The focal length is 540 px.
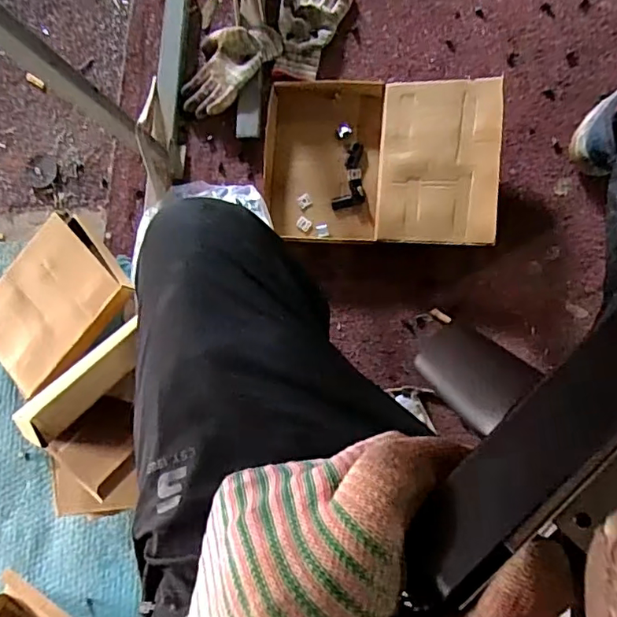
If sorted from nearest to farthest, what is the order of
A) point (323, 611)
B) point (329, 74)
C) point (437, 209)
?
point (323, 611)
point (437, 209)
point (329, 74)

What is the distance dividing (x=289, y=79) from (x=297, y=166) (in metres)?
0.148

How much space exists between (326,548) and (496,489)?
47 mm

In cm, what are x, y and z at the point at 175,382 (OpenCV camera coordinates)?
(-9.3, 5.2, 38.1)

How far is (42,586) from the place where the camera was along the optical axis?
933 mm

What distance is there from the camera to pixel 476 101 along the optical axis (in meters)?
0.828

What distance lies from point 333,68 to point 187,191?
1.057ft

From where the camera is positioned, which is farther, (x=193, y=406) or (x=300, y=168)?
(x=300, y=168)

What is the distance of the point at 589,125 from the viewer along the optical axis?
81.5cm

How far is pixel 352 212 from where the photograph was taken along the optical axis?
896 mm

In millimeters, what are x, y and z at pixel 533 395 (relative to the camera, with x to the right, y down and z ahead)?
(60, 23, 145)

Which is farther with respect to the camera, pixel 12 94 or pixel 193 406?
pixel 12 94

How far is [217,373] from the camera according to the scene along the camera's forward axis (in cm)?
37.8

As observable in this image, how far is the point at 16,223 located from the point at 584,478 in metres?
1.080

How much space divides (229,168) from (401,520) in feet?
2.878

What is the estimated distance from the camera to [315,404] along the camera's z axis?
0.372m

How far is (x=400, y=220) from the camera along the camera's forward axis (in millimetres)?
847

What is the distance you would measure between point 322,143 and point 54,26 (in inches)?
22.40

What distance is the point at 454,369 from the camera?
165 millimetres

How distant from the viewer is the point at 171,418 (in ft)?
1.223

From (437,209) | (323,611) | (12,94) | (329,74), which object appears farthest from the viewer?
(12,94)

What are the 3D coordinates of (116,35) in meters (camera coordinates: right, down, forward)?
(-0.353, -0.502, 1.003)

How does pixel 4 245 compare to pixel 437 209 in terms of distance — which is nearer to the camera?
pixel 437 209
